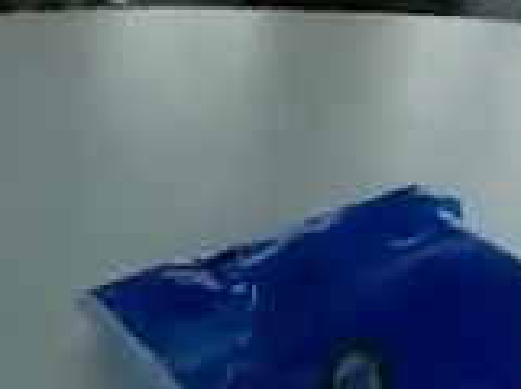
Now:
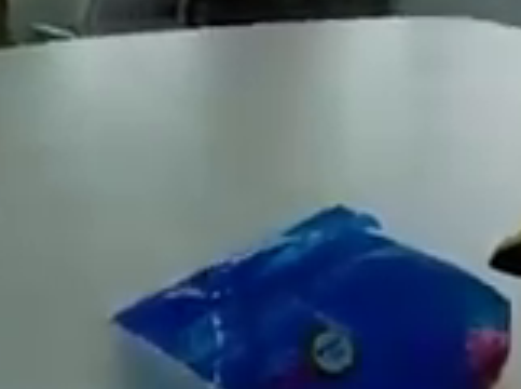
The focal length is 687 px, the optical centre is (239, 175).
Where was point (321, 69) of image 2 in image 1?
[377, 67]
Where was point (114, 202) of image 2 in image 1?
[109, 205]
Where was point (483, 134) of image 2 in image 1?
out of view
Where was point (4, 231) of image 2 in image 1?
out of view
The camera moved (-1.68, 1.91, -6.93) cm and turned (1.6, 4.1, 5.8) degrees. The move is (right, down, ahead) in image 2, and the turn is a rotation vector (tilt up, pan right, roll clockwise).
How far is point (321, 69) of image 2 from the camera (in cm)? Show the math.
In image 1: (377, 67)
Lens distortion: small
Without the rotation = (377, 67) rotated by (-1.6, -4.1, -5.8) degrees = (316, 77)
Shift in y = 77 − 69 = 8 px, too small to triangulate
Depth ≈ 92.7 cm
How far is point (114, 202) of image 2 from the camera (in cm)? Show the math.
In image 1: (109, 205)
Lens distortion: small
Without the rotation = (109, 205) rotated by (-1.6, -4.1, -5.8) degrees = (62, 241)
Shift in x = 62 − 114 = -52 px
Pixels from centre = 62 − 239 = -177 px
Depth = (focal length × move right − pixels from centre × move ahead) / shift = (687 × (-1.68) − (-177) × (-6.93)) / (-52) = (-1154.16 − 1226.61) / (-52) = -2380.77 / (-52) = 45.8 cm
